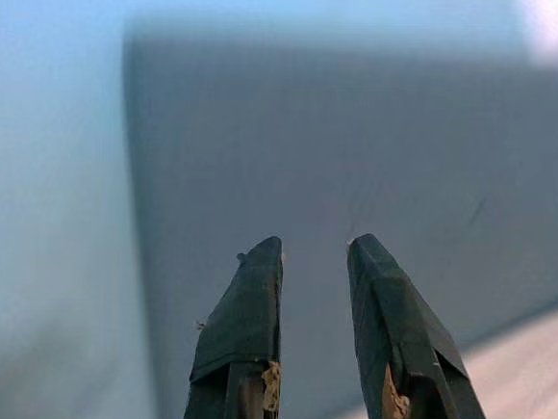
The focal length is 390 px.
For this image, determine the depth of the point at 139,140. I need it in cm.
Approximately 29.7 cm.

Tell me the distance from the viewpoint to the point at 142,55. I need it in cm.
Approximately 27.1 cm.

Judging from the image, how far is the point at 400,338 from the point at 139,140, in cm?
Approximately 27.3 cm.

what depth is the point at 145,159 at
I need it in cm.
Approximately 30.0 cm.

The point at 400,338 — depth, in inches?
Approximately 2.6 in.

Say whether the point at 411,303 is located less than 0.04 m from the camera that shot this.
No.

